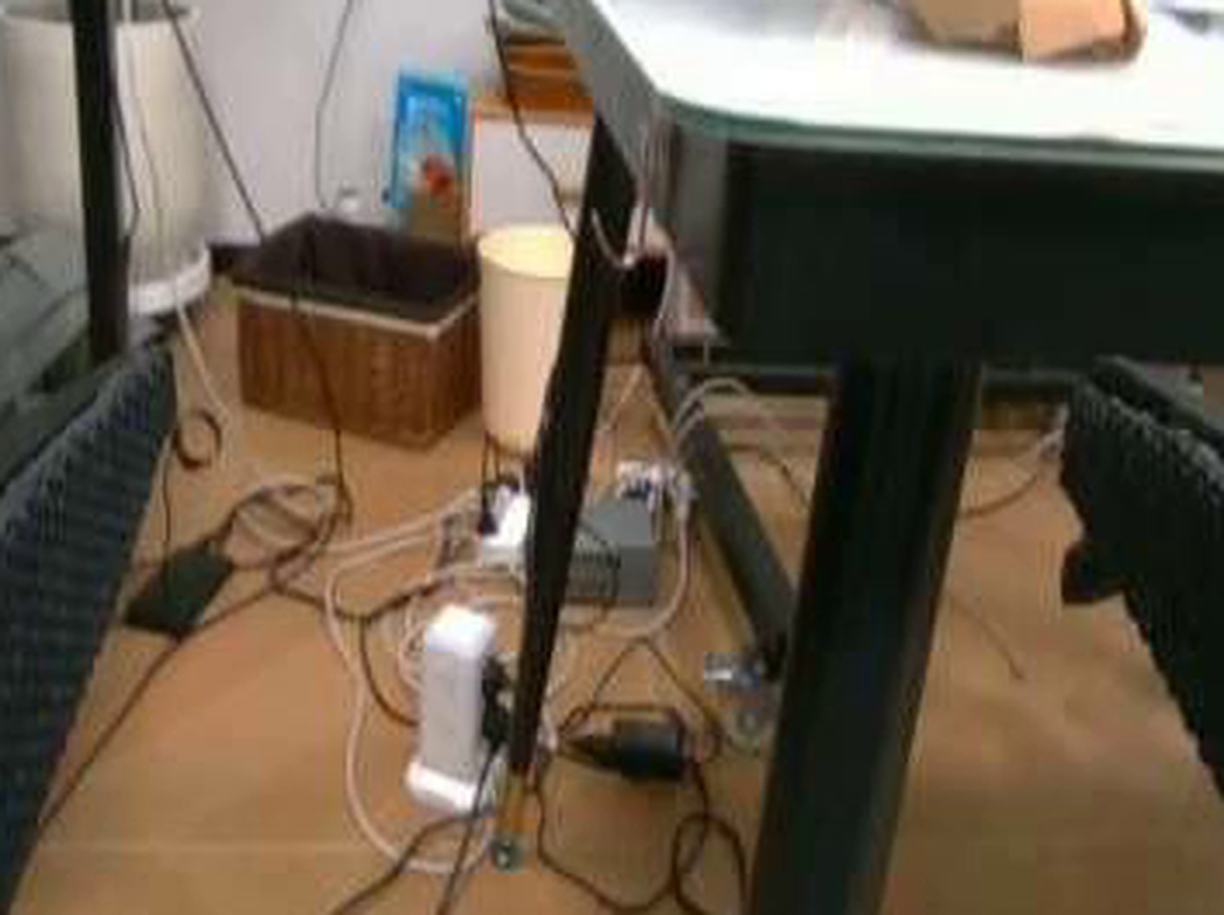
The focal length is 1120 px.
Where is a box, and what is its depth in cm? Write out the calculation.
Location: (365, 303)
Opposite edges: (242, 301), (478, 358)
Apparent size = sqrt((478 - 242)^2 + (358 - 301)^2) = 243 px
Actual size: about 43.8 cm
Distance = focal length * actual size / apparent size = 1120 * 43.8 / 243 = 201.9 cm
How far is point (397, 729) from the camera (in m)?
1.410
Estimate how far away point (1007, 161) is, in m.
0.269
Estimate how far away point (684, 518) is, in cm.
186.7
